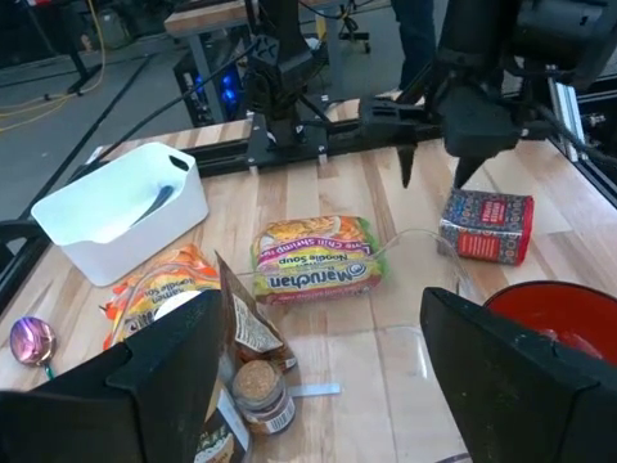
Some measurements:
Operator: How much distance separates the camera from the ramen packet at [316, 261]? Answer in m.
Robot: 0.418 m
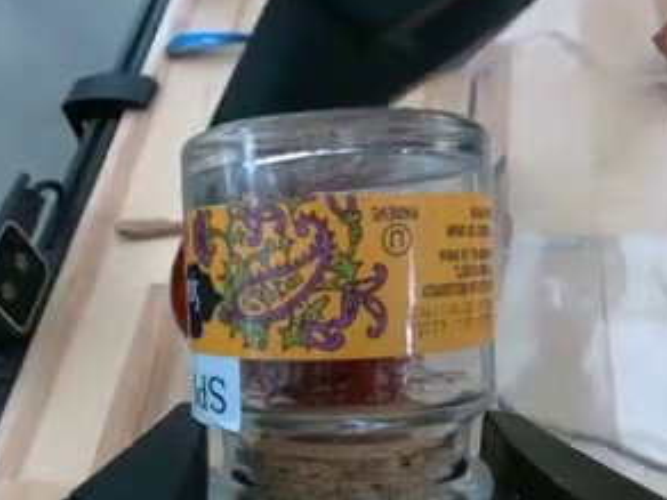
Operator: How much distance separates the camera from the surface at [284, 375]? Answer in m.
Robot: 0.083 m
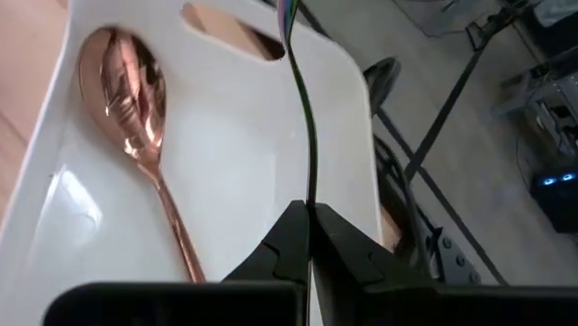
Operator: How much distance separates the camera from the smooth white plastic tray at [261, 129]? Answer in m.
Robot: 0.223 m
